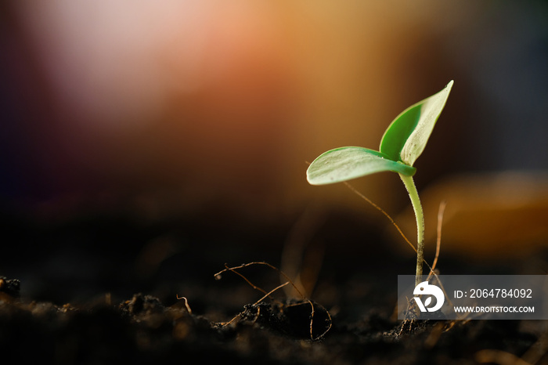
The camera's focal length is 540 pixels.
In real life, the green leaf at 351,165 is about 2.7 centimetres long.
A string stretched from the green leaf at 351,165 to the plant stem at 419,225 would measure 3.4 centimetres.
In reality, the plant stem at 419,225 is 0.2 centimetres wide.
